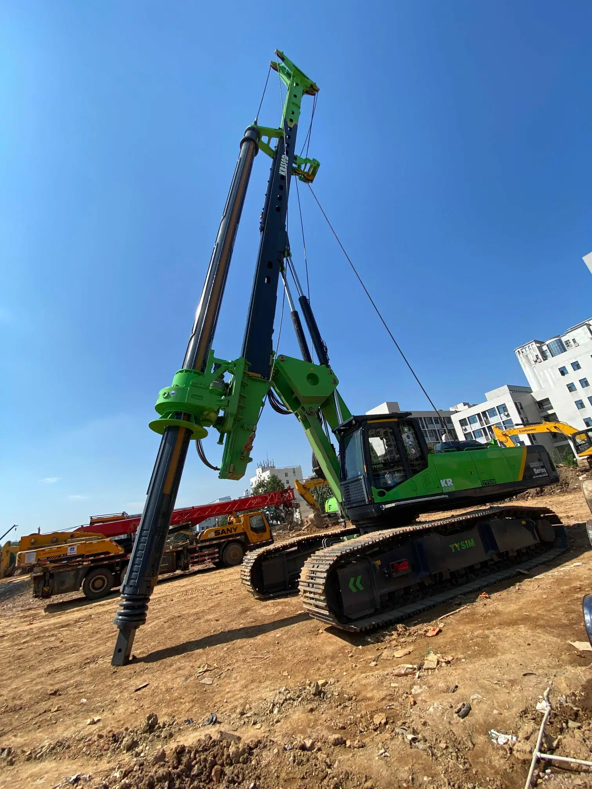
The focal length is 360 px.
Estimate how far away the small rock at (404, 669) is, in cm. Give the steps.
Endpoints: (392, 670), (417, 670)
True size ≈ 24.0 cm
Apparent size = 417 - 392 = 25 px
Distance from the camera = focal length * true size / apparent size = 360 * 24.0 / 25 = 345.6 cm
